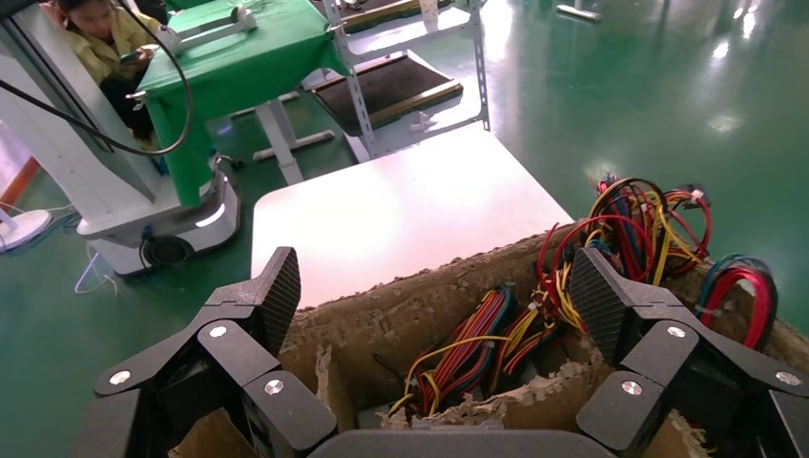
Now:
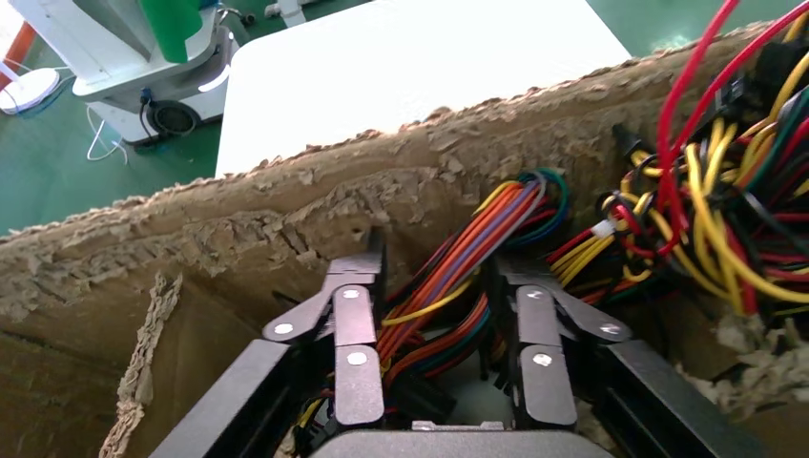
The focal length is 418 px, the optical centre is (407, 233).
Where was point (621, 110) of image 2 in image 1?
[535, 255]
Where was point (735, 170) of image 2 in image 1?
[573, 279]
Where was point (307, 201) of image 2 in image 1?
[394, 304]
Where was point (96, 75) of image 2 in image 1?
[102, 216]
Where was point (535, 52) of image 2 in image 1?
[490, 199]
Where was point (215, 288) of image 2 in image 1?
[336, 356]
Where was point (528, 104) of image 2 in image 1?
[495, 255]
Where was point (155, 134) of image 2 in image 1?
[148, 265]
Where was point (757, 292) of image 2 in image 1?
[585, 323]
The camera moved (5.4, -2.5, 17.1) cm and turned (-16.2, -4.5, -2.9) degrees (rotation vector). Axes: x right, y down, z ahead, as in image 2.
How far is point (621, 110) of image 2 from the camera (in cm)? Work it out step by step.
Match in image 1: (535, 255)
Lens distortion: small
With the camera's turn undone = (535, 255) rotated by (16.2, 4.5, 2.9) degrees = (577, 142)
Disparity in x = 577 - 621 = -44 px
Pixels from centre = 577 - 407 = 170 px
Depth = (focal length * move right - pixels from centre * move ahead) / disparity = (418 * 5.4 - 170 * 17.1) / (-44) = (2257.2 - 2907) / (-44) = -649.8 / (-44) = 14.8 cm
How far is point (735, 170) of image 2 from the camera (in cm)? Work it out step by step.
Match in image 1: (573, 279)
Lens distortion: small
With the camera's turn undone = (573, 279) rotated by (16.2, 4.5, 2.9) degrees = (614, 169)
Disparity in x = 614 - 735 = -121 px
Pixels from centre = 614 - 407 = 207 px
Depth = (focal length * move right - pixels from centre * move ahead) / disparity = (418 * 5.4 - 207 * 17.1) / (-121) = (2257.2 - 3539.7) / (-121) = -1282.5 / (-121) = 10.6 cm
